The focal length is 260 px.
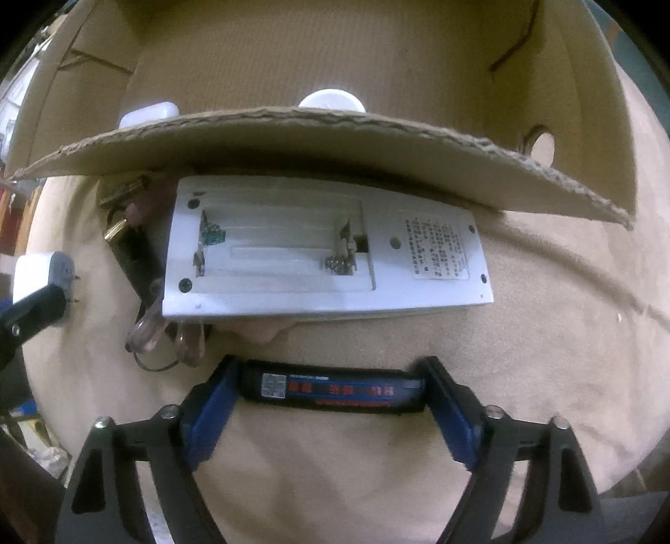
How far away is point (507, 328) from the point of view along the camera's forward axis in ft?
0.305

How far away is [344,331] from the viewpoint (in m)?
0.096

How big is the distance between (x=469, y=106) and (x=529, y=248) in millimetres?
78

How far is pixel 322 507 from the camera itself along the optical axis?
82 millimetres

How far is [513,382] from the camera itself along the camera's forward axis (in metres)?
0.088

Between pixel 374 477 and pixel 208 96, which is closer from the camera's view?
pixel 374 477

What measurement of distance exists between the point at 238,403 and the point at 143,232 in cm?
9.1

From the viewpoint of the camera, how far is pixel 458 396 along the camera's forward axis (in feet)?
0.240

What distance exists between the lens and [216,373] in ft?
0.267

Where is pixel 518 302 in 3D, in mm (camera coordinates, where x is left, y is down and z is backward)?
(-82, 12, -95)

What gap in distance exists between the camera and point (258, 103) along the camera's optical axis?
110 millimetres

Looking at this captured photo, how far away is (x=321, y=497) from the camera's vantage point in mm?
83

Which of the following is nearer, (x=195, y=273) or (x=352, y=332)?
(x=195, y=273)

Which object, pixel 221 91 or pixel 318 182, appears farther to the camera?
pixel 221 91

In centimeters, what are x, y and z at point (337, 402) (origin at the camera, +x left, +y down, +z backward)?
(-0.1, 4.7, -8.5)

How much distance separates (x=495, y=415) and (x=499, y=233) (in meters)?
0.077

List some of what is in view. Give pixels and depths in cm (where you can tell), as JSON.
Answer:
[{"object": "long black stick", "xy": [334, 391], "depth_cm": 8.6}, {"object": "white remote", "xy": [326, 251]}]
